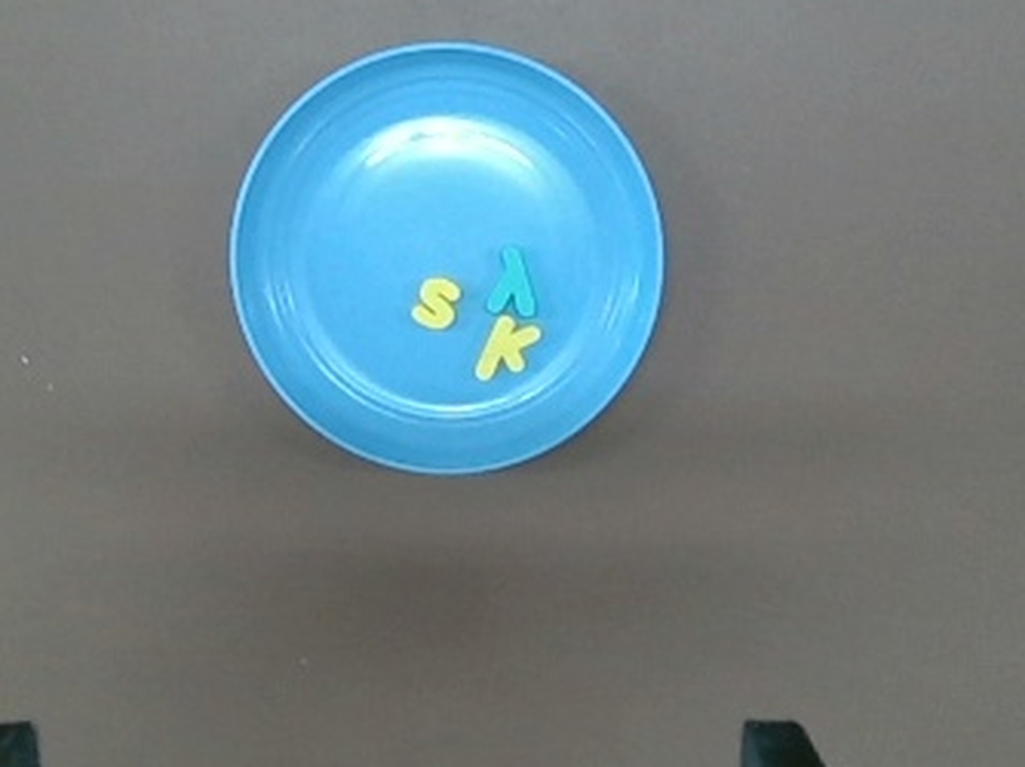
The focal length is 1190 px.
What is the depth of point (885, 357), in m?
0.566
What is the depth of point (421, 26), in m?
0.554
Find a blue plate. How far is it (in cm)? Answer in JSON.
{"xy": [449, 240], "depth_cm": 55.9}
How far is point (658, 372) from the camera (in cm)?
56.9
